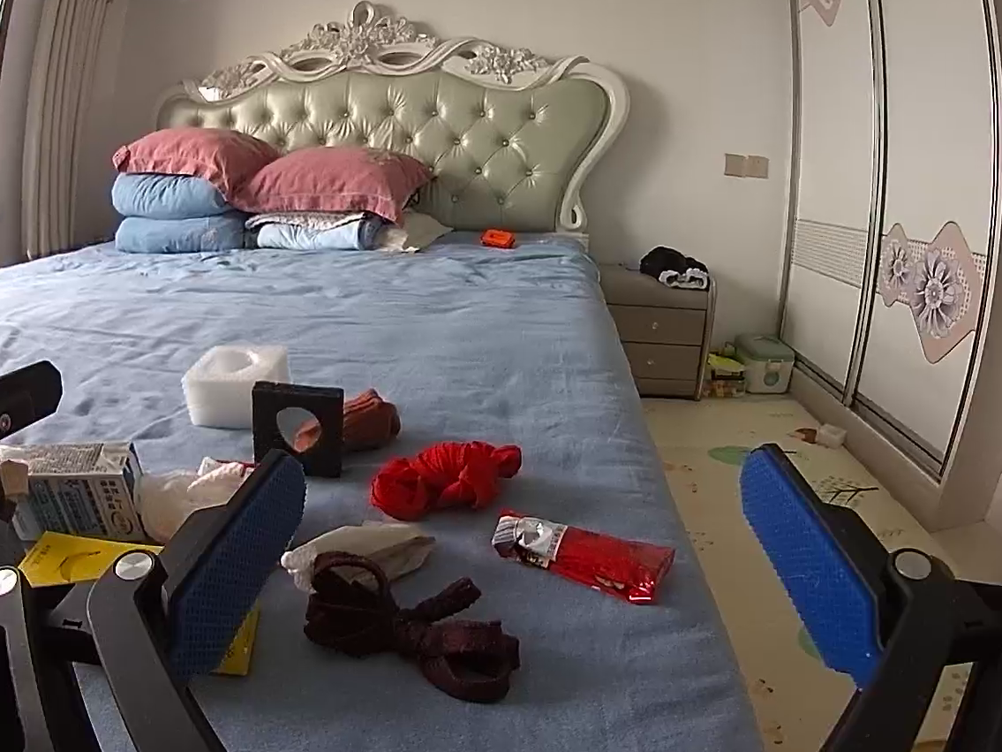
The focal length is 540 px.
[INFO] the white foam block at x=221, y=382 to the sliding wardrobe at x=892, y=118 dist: 70 in
